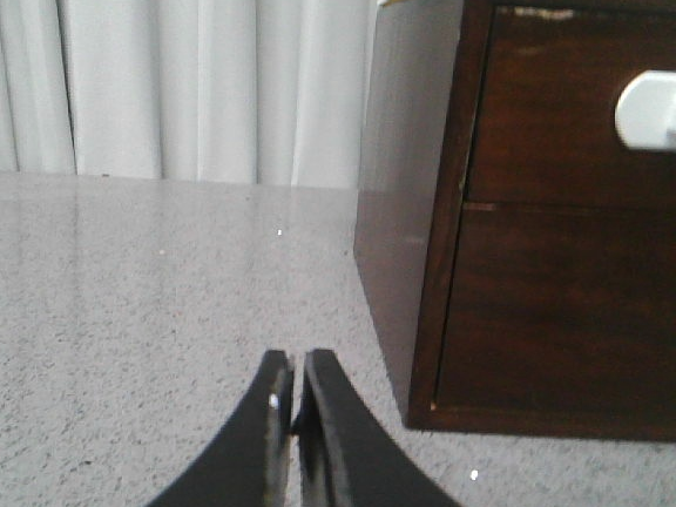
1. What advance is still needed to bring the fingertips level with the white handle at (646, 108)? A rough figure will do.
about 14 cm
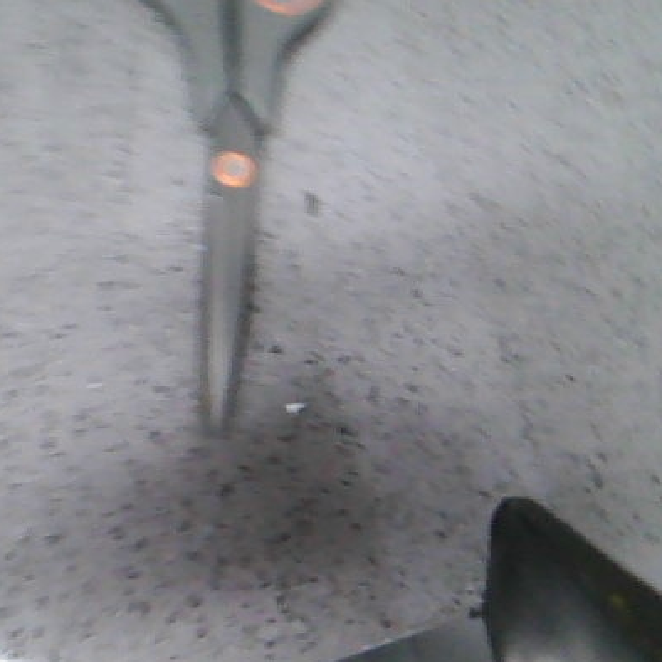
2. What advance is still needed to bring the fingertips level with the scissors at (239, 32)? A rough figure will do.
about 18 cm
